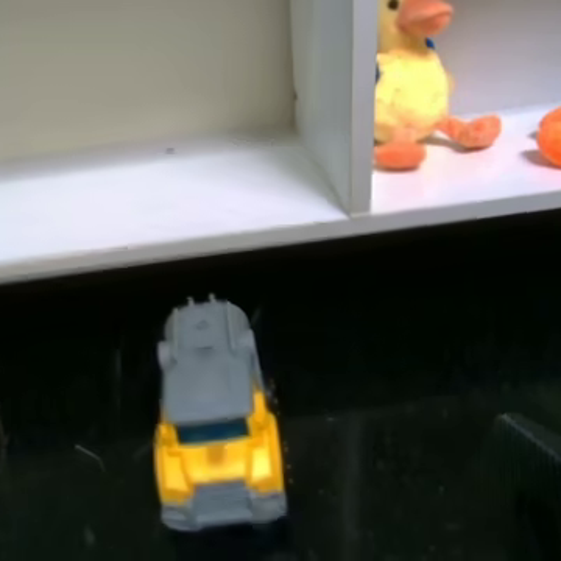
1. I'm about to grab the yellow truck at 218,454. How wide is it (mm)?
49 mm
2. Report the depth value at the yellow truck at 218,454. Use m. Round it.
0.22 m
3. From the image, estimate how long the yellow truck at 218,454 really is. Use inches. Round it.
4 in
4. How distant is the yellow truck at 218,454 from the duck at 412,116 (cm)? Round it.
26 cm
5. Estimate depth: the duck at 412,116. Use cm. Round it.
34 cm
